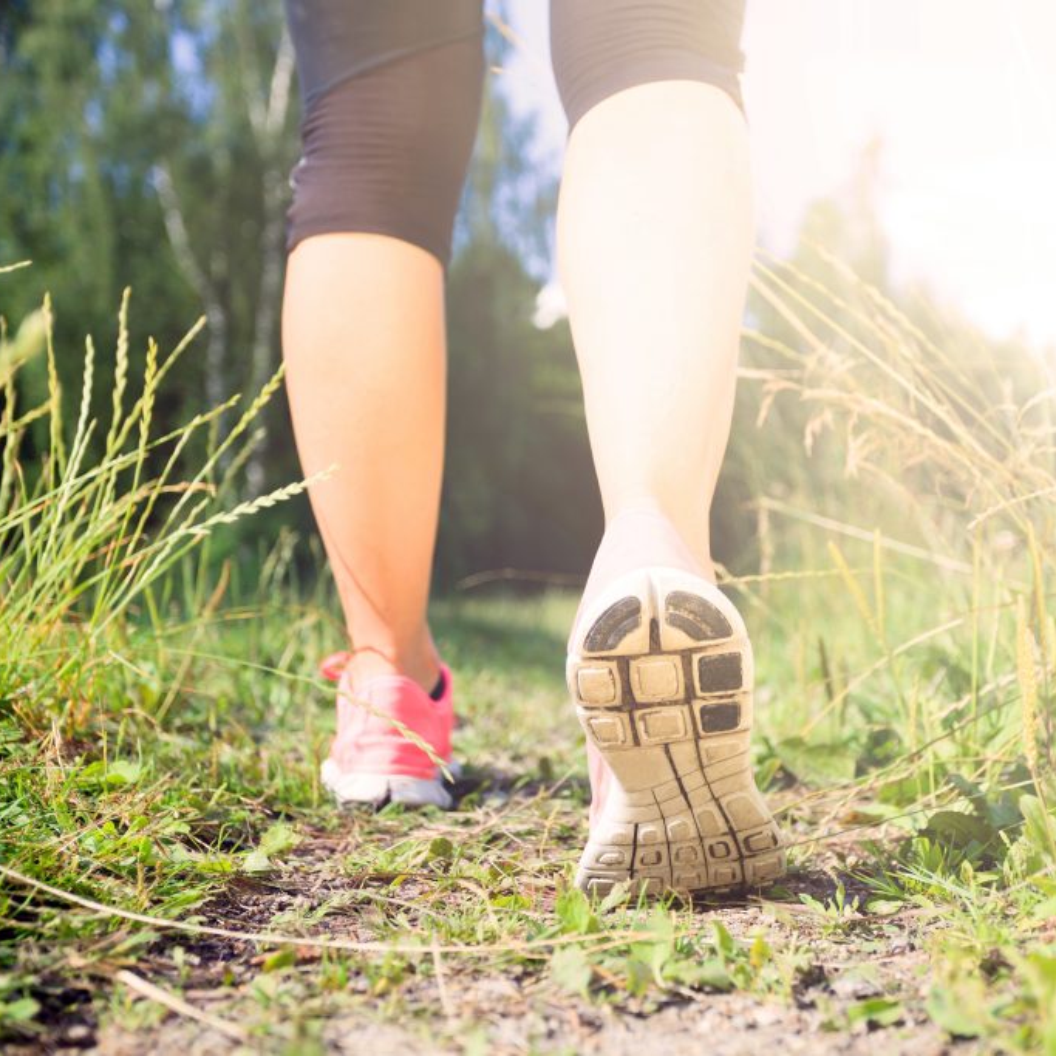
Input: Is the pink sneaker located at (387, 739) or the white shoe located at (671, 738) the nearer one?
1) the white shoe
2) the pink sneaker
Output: 1) the white shoe
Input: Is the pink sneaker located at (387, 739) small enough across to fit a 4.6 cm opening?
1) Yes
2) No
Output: 2) No
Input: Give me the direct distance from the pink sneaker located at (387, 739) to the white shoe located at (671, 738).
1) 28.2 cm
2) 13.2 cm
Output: 1) 28.2 cm
